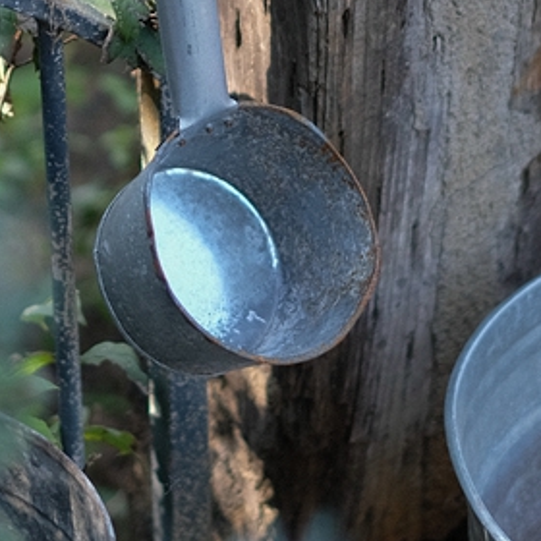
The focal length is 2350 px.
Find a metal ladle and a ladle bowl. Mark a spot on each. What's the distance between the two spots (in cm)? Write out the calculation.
Metal ladle: at (223, 165), depth ~ 109.6 cm
Ladle bowl: at (238, 246), depth ~ 110.1 cm
Difference in the image plane ~ 3.9 cm
Depth difference = 110.1 - 109.6 = 0.5 cm
Distance = sqrt(difference in the image plane**2 + depth difference**2) = sqrt(3.9**2 + 0.5**2) = 3.9 cm
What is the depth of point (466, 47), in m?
1.157
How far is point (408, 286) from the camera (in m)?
1.210
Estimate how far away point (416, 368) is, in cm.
123.5
